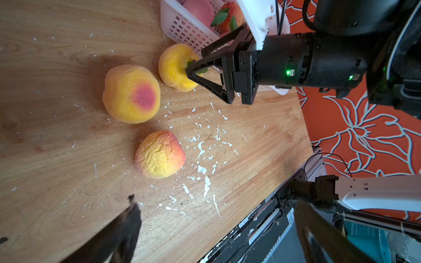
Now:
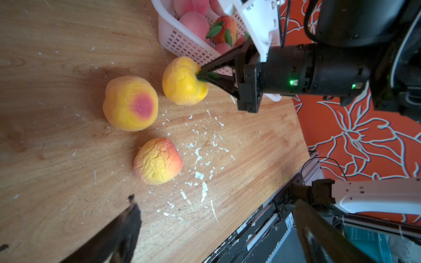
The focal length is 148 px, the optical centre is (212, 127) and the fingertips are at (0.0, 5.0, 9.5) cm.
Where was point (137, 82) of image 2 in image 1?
[138, 72]
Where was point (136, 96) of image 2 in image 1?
[137, 86]
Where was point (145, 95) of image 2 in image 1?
[147, 85]
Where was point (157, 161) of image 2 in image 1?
[159, 155]
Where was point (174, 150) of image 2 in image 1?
[177, 143]
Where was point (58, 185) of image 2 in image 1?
[57, 178]
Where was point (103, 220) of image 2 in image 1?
[104, 213]
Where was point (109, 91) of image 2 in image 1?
[109, 81]
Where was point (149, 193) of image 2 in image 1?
[151, 187]
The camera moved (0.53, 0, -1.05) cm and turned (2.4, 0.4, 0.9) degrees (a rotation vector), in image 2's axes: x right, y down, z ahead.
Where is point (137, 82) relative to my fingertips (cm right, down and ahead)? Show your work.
In image 1: (138, 72)
Lens distortion: small
Without the rotation = (138, 72) rotated by (-2.4, -0.4, -0.9) degrees = (137, 80)
Parallax in y = 80 - 82 = -2 px, too small to triangulate
Depth: about 21.0 cm
Right of the camera: about -10.7 cm
Down from the camera: about -5.9 cm
From the fingertips = (right, down, depth) - fingertips = (-10.7, -5.9, 21.0) - (0.0, 5.0, 9.5) = (-10.7, -10.9, 11.5) cm
Between the fingers? no
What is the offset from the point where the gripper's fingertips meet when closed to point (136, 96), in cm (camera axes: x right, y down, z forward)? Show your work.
In image 1: (137, 86)
Lens distortion: small
Without the rotation = (137, 86) rotated by (-2.4, -0.4, -0.9) degrees = (136, 94)
Parallax in y = 94 - 96 = -2 px, too small to triangulate
Depth: about 20.4 cm
Right of the camera: about -10.6 cm
Down from the camera: about -4.0 cm
From the fingertips = (right, down, depth) - fingertips = (-10.6, -4.0, 20.4) - (0.0, 5.0, 9.5) = (-10.6, -9.0, 10.9) cm
Between the fingers? no
